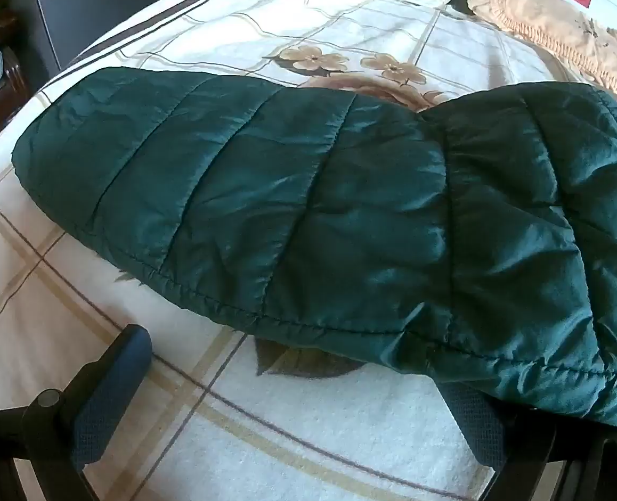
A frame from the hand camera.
From this vantage point, how far off is the spot at [214, 241], in inches?
Answer:
About 4.3 inches from the camera.
Quick one: depth of the spot at [444, 109], in inches?
Answer:
That's 5.7 inches.
Need depth of the spot at [404, 407] from the camera. (in inches)
Answer:
4.0 inches, roughly.
